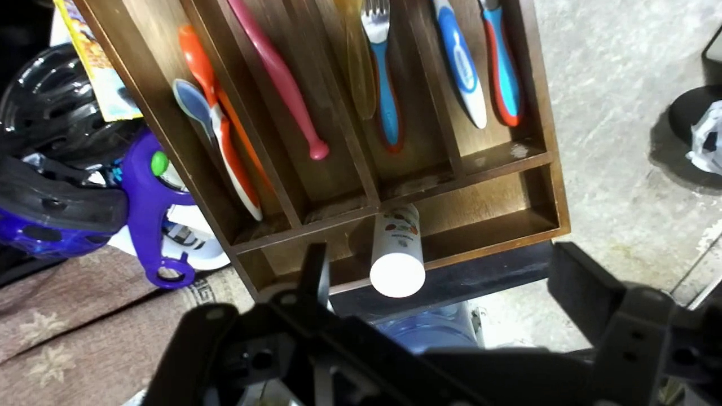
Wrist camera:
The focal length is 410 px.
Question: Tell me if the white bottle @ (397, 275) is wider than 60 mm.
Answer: No

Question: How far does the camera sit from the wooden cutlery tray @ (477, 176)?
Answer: 317 mm

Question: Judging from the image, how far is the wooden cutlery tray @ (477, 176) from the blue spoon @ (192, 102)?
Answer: 235 mm

